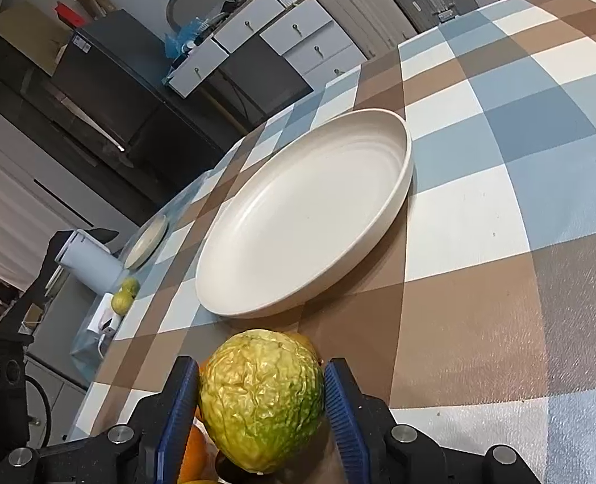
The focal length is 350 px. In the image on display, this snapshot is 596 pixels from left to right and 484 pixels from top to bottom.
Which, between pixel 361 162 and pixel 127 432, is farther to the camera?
pixel 361 162

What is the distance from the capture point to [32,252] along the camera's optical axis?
2919 mm

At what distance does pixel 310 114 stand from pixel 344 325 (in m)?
0.367

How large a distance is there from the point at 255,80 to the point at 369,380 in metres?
2.707

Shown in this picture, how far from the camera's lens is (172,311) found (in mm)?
348

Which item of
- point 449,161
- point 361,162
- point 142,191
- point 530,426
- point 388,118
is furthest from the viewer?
point 142,191

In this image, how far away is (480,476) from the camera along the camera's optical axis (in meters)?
0.061

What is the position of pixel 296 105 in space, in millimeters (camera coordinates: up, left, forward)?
(229, -1, 553)

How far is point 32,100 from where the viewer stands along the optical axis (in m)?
2.201

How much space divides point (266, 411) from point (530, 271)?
12.2 centimetres

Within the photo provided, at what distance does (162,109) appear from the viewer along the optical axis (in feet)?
7.071

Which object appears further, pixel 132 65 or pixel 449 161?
pixel 132 65

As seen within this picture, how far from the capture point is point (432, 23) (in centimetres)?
150.1

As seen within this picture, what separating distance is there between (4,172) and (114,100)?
6.619 ft

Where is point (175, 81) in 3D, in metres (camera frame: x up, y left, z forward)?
(1.068, 0.757, 2.004)

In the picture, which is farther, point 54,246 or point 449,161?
point 54,246

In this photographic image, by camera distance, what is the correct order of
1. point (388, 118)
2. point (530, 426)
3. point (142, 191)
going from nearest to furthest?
point (530, 426) → point (388, 118) → point (142, 191)

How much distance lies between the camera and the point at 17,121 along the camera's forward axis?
2.379 m

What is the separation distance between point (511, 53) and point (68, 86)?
2806mm

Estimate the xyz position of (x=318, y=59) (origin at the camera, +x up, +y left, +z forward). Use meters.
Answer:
(1.056, -0.140, 1.818)

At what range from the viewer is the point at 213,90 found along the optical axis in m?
2.372

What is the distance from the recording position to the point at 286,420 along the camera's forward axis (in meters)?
0.099

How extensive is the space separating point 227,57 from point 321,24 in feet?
1.909
